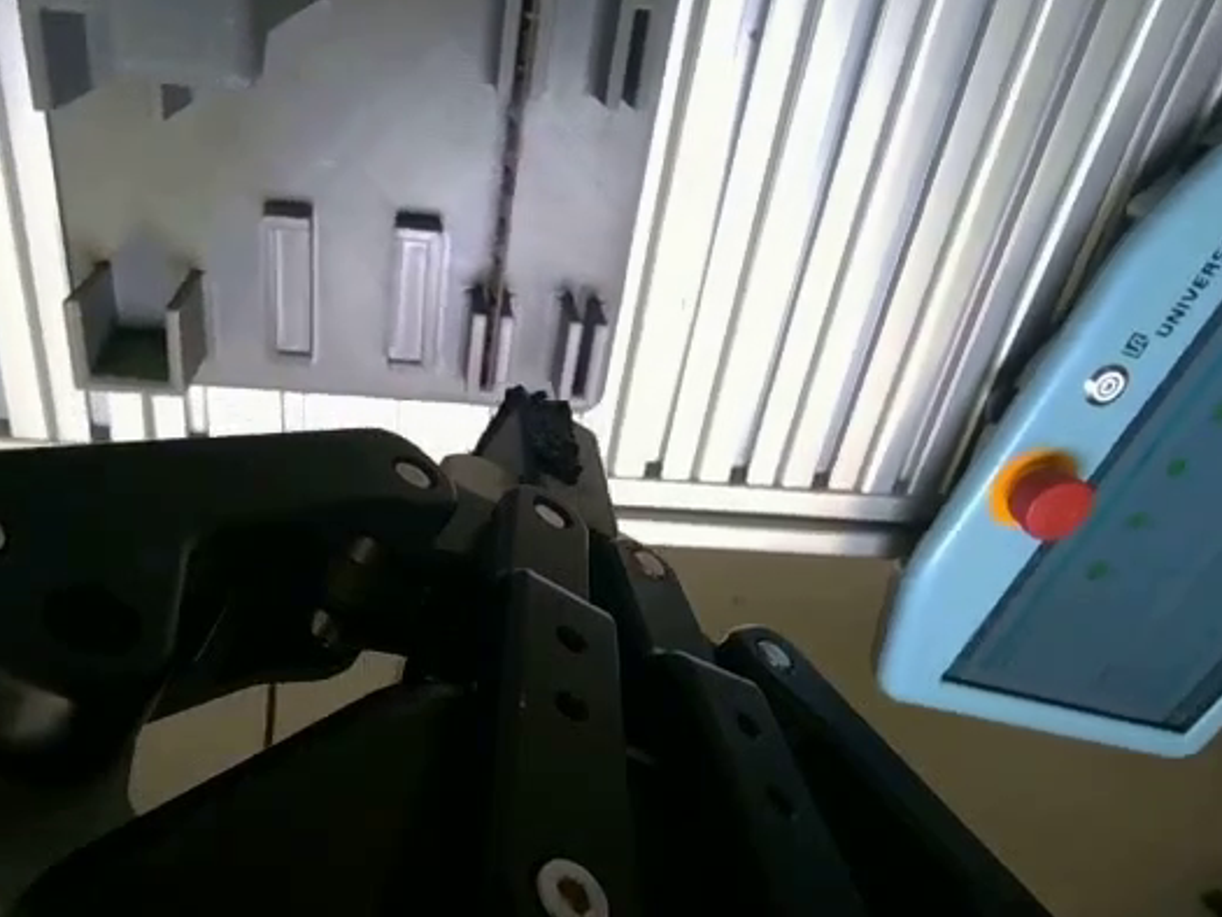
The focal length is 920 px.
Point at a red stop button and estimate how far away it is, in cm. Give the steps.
Position in the image: (1050, 499)
Endpoints: (1013, 485), (1084, 521)
Span in pixels = sqrt((1084 - 1013)**2 + (521 - 485)**2) = 80 px
True span ~ 3.0 cm
Distance = focal length * true span / span in pixels = 920 * 3.0 / 80 = 34.5 cm
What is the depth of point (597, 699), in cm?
8.5
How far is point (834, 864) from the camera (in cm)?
7.8
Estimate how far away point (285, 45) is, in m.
0.303
